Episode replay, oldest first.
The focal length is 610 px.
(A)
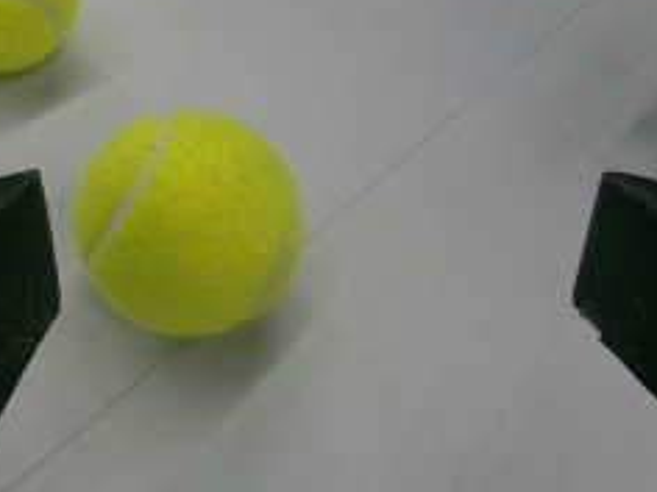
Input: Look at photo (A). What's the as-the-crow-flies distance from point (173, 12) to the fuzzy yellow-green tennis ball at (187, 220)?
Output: About 0.185 m.
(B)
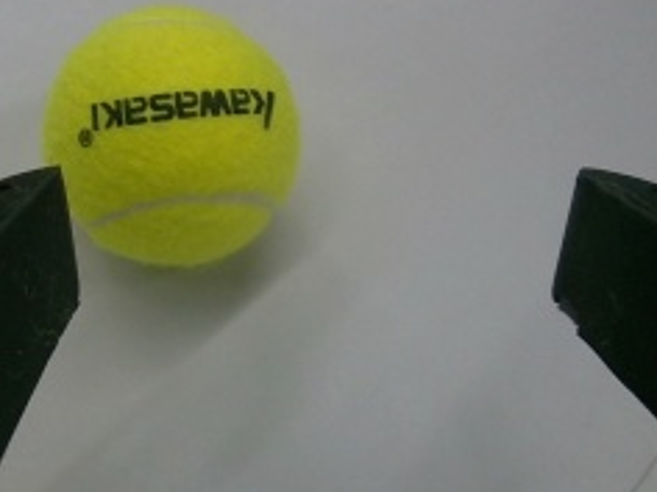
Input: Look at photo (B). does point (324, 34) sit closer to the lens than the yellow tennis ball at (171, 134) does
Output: No.
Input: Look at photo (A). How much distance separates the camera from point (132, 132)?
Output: About 0.160 m.
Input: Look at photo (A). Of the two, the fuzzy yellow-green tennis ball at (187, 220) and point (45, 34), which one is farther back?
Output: Point (45, 34).
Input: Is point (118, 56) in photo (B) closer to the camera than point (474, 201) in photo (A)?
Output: Yes.
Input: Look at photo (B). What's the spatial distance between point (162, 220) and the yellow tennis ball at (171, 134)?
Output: About 0.020 m.
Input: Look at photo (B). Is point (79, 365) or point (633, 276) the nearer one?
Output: Point (633, 276).
